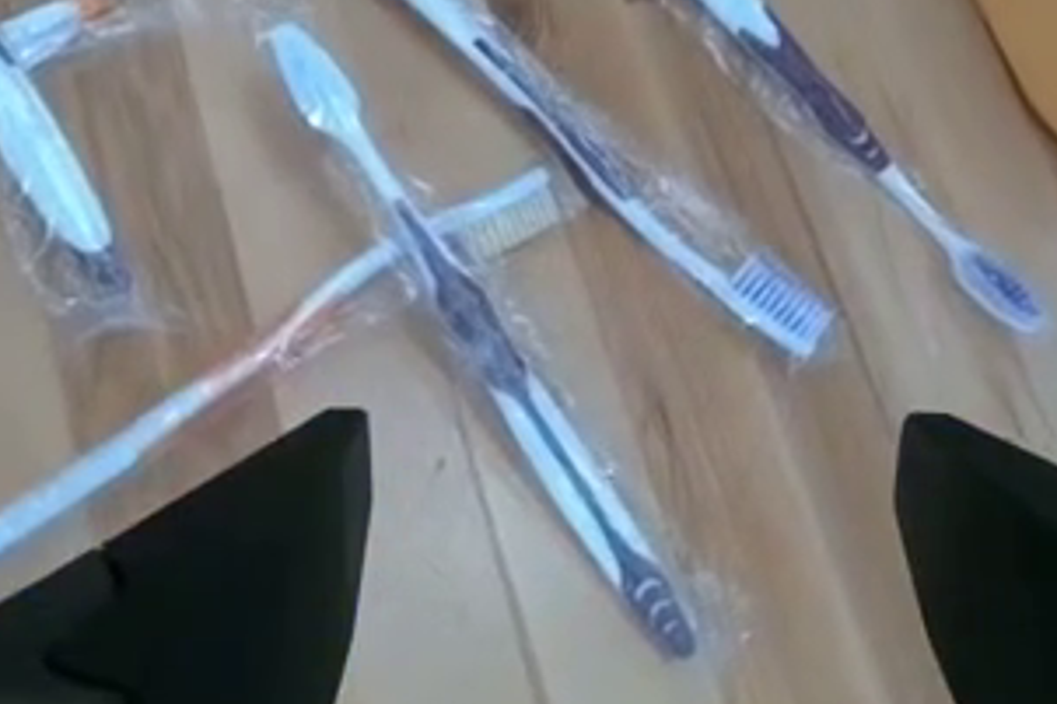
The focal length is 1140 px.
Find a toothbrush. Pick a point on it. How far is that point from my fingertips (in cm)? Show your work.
Where the fingertips would meet: at (641, 455), depth ≈ 10.9 cm
Toothbrush: at (323, 89), depth ≈ 28.3 cm
Ahead = object depth - fingertip depth = 28.3 - 10.9 = 17.4 cm
Right of the fingertips ≈ -6.2 cm
Down from the fingertips ≈ -6.1 cm
Distance = √(ahead² + right² + down²) = √(17.4² + (-6.2)² + (-6.1)²) = 19.5 cm
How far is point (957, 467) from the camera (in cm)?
9.3
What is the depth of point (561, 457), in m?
0.284
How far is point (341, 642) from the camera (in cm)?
9.8
